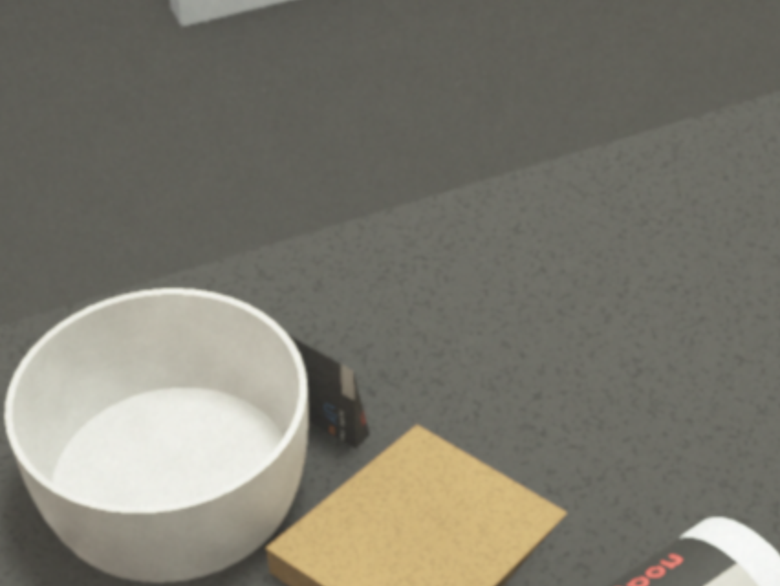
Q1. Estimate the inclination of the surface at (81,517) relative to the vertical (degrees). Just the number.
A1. 1

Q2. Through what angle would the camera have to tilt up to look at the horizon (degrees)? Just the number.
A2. 45

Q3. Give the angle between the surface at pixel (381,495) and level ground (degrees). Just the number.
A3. 10

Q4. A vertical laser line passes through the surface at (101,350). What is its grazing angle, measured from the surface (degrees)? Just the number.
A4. 4

